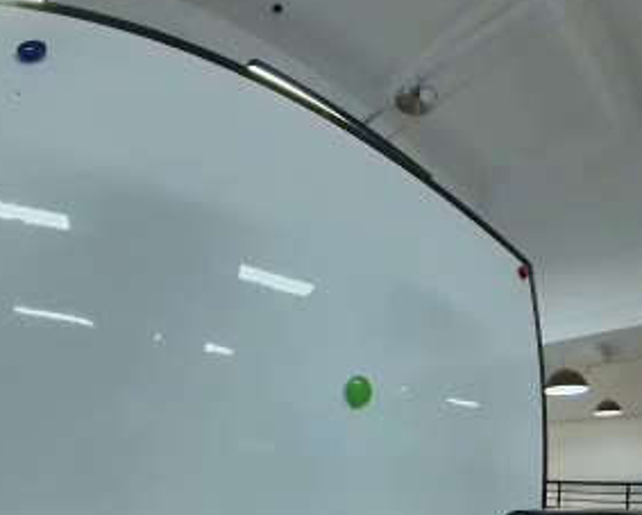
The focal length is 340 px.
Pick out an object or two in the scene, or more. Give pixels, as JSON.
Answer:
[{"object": "small blue magnet", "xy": [32, 51]}]

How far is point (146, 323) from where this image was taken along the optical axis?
237 millimetres

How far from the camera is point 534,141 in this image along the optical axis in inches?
102.86

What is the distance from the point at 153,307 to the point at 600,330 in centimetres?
269.7

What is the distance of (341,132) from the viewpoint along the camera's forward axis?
0.49 metres

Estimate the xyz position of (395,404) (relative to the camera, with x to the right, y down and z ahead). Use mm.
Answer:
(82, 153, 337)

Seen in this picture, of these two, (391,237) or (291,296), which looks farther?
(391,237)

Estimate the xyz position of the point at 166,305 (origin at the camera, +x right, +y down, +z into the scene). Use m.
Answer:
(-0.119, 0.032, 0.253)

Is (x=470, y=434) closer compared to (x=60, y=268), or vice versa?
(x=60, y=268)

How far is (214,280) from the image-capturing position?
285 millimetres

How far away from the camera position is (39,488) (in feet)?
0.47

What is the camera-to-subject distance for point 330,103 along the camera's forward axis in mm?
1754

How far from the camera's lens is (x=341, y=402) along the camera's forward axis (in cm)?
30.0

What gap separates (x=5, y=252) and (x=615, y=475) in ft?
27.20

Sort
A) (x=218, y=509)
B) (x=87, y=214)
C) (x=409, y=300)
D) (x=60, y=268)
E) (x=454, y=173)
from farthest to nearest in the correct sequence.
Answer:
(x=454, y=173), (x=409, y=300), (x=87, y=214), (x=60, y=268), (x=218, y=509)

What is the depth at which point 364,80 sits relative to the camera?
2418 mm

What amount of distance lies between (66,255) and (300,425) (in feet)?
0.76

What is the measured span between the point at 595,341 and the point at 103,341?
2.86 meters
